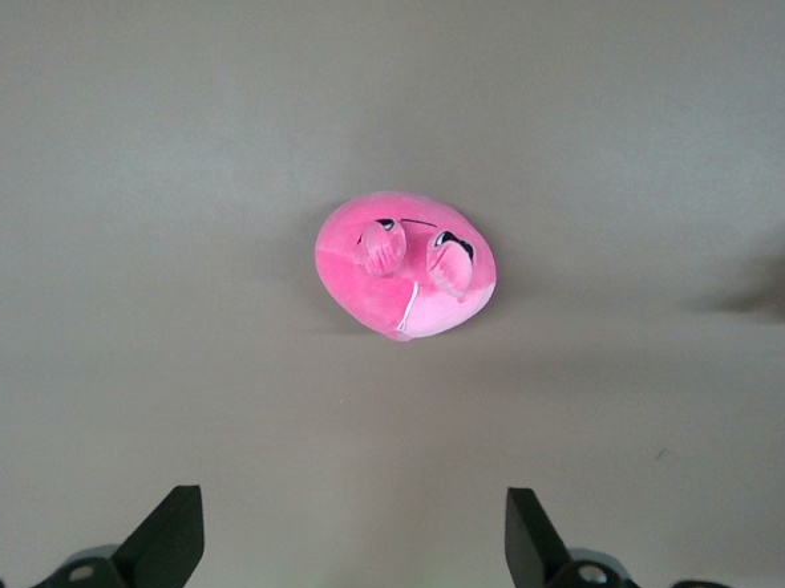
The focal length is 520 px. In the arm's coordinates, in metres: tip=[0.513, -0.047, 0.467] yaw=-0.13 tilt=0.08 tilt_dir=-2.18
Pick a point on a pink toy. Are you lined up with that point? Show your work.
Pink toy: pixel (407, 280)
Spot straight below the gripper: (389, 329)
Error right in the image ≈ 0.018 m
Error up in the image ≈ 0.050 m
Image right, in the arm's axes = (cos(yaw), sin(yaw)) = (cos(-0.13), sin(-0.13)) = (0.992, -0.130)
Image up, in the arm's axes = (-sin(yaw), cos(yaw)) = (0.130, 0.992)
Move = error right × image right + error up × image up = 0.018 × (0.992, -0.130) + 0.050 × (0.130, 0.992) = (0.024, 0.047) m
New position = tip + move = (0.513, -0.047) + (0.024, 0.047) = (0.537, 0.000) m
Distance to move = √(0.024² + 0.047²) = 0.053 m
Lined up (within 0.02 m)? 0.053 ≥ 0.02, so no
